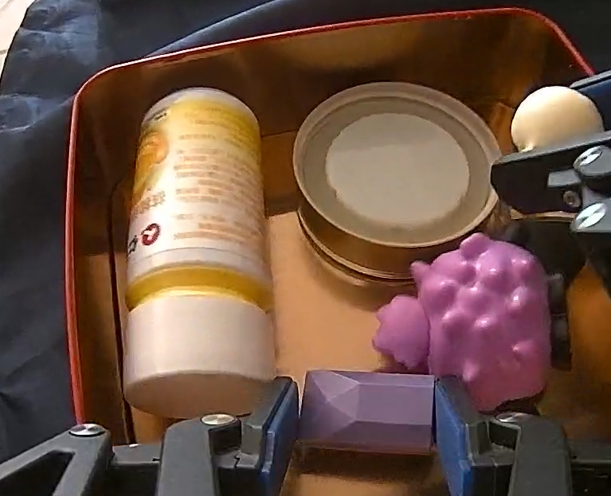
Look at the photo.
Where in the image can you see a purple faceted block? (366, 409)
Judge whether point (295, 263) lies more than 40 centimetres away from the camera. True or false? False
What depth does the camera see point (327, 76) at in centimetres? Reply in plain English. Point (327, 76) lies at roughly 22.6 centimetres from the camera.
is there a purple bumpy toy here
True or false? True
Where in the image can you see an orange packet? The camera can't see the orange packet from here.
